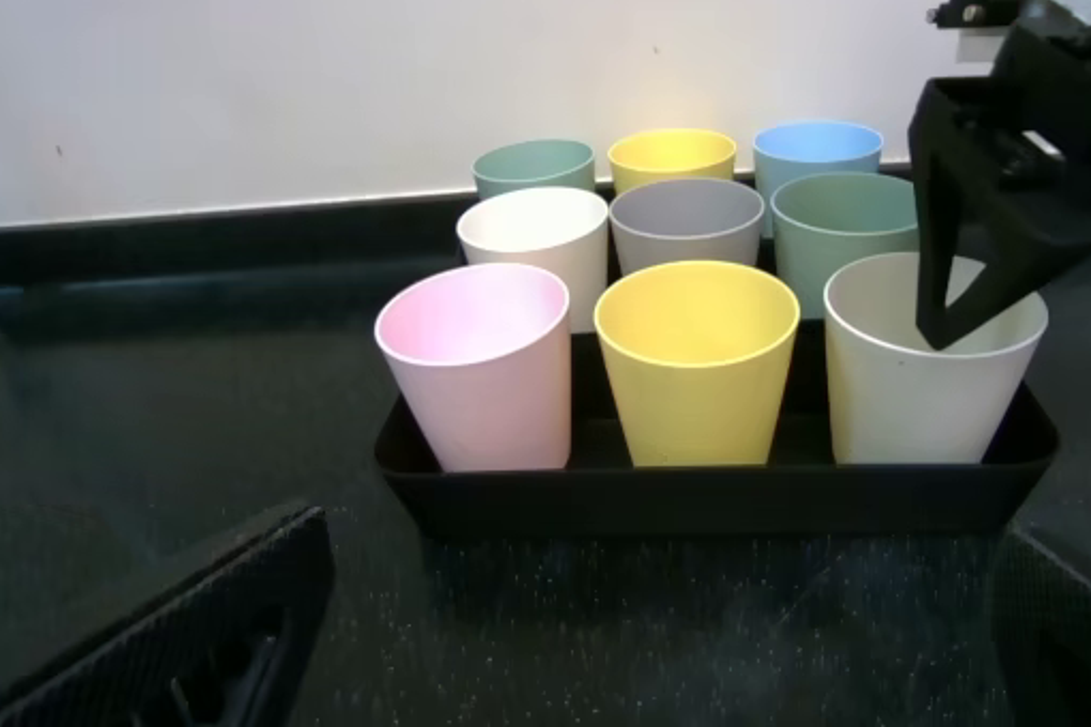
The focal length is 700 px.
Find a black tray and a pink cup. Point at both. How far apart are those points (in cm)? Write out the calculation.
Black tray: pixel (704, 497), depth ≈ 27.2 cm
Pink cup: pixel (478, 364), depth ≈ 25.0 cm
Offset across the image ≈ 9.9 cm
Depth offset = 27.2 - 25.0 = 2.2 cm
Straight-line distance = √(offset across the image² + depth offset²) = √(9.9² + 2.2²) = 10.1 cm
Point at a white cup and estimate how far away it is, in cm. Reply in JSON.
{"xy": [927, 385], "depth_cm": 24.1}
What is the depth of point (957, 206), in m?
0.21
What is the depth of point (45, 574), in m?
0.30
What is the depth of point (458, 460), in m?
0.29
